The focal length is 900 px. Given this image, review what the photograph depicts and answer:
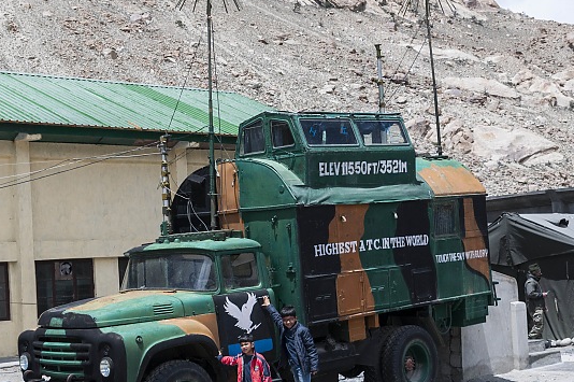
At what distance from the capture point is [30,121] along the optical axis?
70.6 feet

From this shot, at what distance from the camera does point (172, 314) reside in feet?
35.5

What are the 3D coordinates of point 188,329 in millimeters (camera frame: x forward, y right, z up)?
(10648, -1163, -1639)

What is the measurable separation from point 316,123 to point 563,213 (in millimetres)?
15140

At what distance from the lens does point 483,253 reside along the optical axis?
14.8 m

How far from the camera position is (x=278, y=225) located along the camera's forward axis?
486 inches

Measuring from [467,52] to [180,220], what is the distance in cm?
6599

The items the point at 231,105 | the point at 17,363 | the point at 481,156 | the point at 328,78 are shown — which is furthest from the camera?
the point at 328,78

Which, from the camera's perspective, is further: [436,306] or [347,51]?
[347,51]

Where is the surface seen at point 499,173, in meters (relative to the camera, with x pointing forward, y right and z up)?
(50.22, 11.70, 0.95)

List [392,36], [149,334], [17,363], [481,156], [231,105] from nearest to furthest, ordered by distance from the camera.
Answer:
[149,334], [17,363], [231,105], [481,156], [392,36]

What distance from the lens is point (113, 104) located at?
1002 inches

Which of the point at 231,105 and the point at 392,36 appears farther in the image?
the point at 392,36

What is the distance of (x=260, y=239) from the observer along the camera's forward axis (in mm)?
12611

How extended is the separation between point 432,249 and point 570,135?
155 feet

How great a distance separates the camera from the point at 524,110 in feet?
204

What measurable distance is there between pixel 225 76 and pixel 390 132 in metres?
46.7

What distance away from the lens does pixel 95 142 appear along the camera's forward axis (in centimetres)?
2350

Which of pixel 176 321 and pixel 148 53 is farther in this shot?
pixel 148 53

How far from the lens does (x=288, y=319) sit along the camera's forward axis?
11.5 meters

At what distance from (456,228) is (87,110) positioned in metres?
12.8

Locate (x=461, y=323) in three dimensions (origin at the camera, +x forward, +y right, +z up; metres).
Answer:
(14.49, 2.79, -2.11)

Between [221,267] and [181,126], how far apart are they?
13.8 metres
